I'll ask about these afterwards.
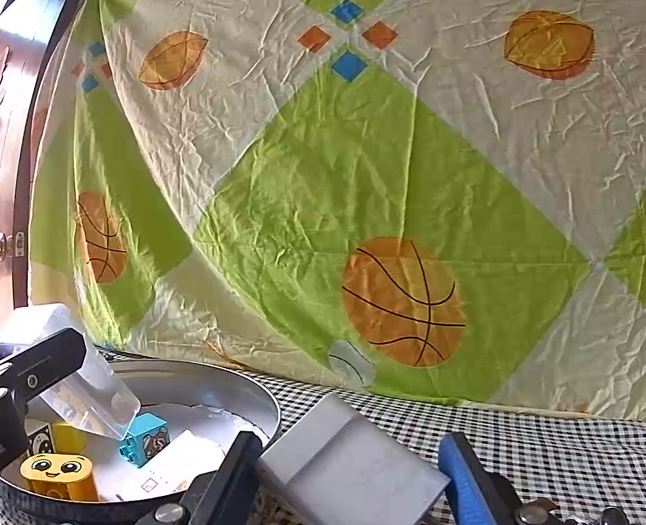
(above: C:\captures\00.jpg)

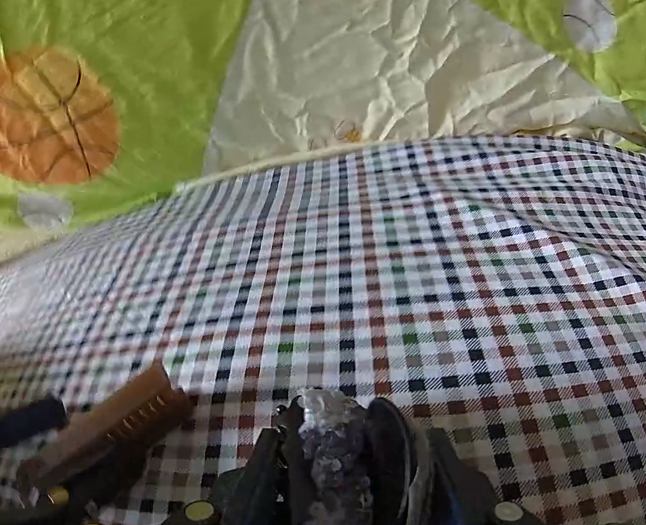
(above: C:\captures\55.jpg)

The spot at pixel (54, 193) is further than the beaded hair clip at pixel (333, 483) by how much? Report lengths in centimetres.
around 22 cm
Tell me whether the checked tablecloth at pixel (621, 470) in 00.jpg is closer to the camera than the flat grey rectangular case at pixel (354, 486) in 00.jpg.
no
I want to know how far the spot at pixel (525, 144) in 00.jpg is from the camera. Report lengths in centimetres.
around 40 cm
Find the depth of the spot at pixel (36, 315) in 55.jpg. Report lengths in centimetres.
around 24 cm
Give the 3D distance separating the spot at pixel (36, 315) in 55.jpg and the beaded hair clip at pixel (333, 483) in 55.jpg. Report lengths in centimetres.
around 29 cm
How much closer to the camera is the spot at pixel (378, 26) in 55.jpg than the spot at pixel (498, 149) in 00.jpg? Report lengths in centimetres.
16 cm
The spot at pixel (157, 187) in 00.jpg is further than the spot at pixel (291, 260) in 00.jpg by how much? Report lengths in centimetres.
around 8 cm
